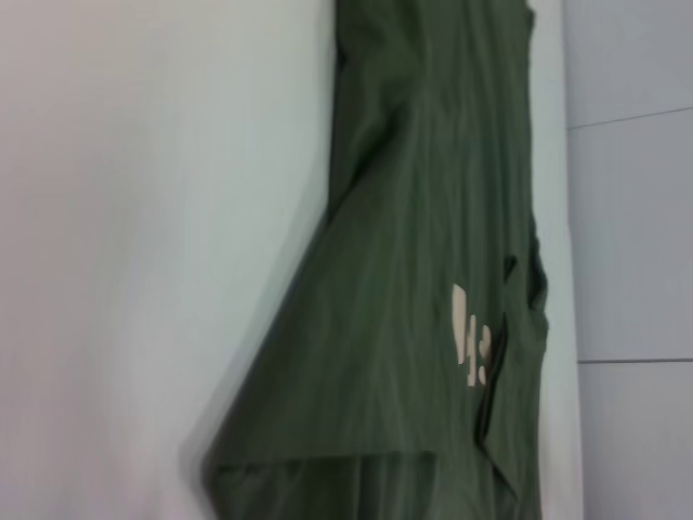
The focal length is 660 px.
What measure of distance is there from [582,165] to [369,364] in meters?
0.874

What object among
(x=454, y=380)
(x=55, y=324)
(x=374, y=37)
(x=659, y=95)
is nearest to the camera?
(x=55, y=324)

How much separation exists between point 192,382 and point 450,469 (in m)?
0.223

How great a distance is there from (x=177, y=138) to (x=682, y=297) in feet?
2.890

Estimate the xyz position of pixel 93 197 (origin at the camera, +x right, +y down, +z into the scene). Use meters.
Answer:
(-0.057, -0.015, 0.154)

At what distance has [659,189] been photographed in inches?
37.75

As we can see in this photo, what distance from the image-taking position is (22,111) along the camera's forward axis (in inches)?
5.47

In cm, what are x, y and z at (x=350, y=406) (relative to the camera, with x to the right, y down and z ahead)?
(0.4, 5.1, 23.5)

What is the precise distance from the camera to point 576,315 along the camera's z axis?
0.955m

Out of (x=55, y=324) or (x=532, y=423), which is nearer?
(x=55, y=324)

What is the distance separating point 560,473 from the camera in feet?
2.334

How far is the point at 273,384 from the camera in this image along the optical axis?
20.8 cm

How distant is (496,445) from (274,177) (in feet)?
0.968

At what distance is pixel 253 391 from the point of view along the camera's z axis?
203mm

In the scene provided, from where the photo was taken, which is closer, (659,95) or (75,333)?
(75,333)

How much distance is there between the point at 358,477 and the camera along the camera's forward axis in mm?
238

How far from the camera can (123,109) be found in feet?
0.545
